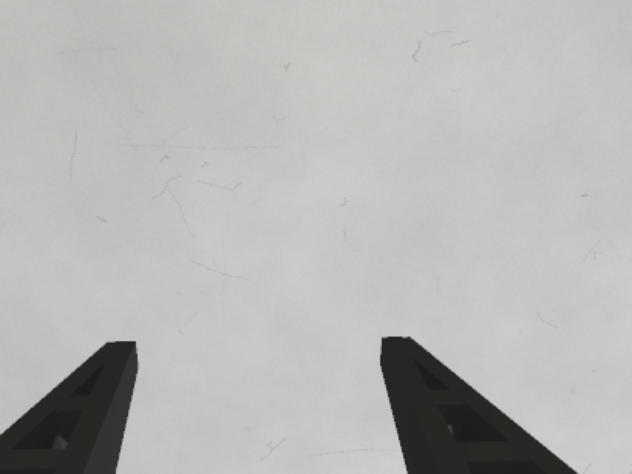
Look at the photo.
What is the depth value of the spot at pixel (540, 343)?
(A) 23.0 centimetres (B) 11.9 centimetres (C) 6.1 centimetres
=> (A)
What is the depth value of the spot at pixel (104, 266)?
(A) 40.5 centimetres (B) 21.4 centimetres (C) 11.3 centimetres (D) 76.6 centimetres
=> (B)
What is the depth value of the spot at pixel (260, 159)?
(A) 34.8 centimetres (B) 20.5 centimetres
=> (B)
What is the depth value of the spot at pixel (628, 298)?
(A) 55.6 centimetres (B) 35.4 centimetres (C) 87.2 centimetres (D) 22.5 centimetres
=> (D)
